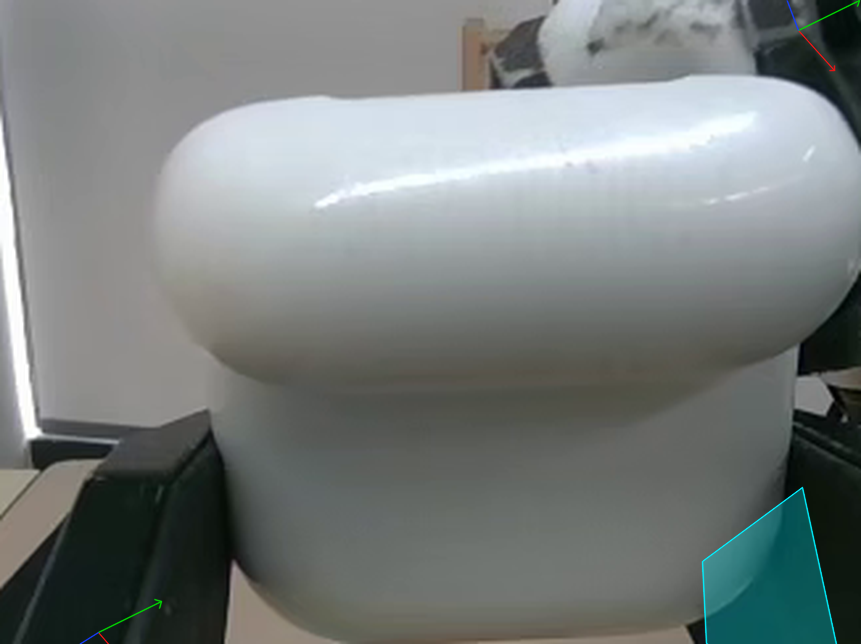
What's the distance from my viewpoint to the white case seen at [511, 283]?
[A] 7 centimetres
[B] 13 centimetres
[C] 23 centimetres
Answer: A
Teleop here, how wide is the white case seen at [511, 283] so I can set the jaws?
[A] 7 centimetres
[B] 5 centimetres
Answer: B
